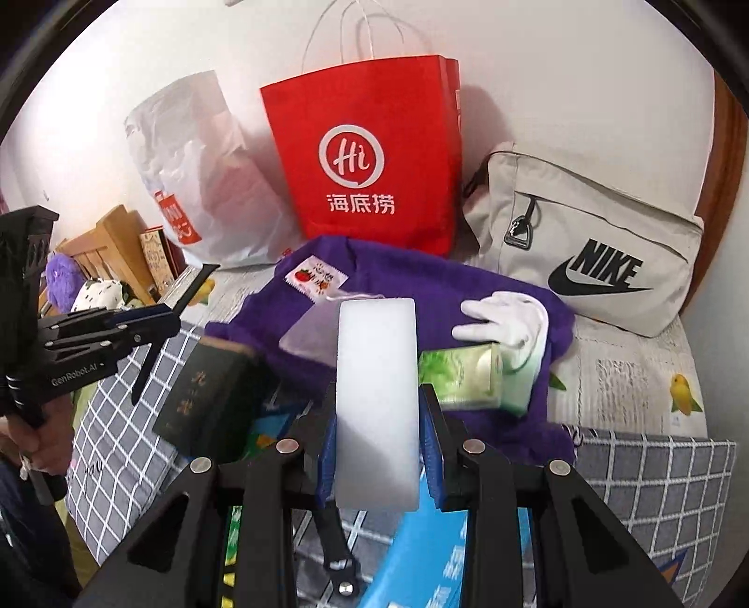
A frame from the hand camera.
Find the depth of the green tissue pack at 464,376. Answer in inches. Looks like 9.1 in.
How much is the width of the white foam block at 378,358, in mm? Maybe 27 mm.
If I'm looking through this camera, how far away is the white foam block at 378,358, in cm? I'd estimate 9.8 cm.
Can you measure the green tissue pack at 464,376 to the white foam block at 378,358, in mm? It comes to 154 mm.
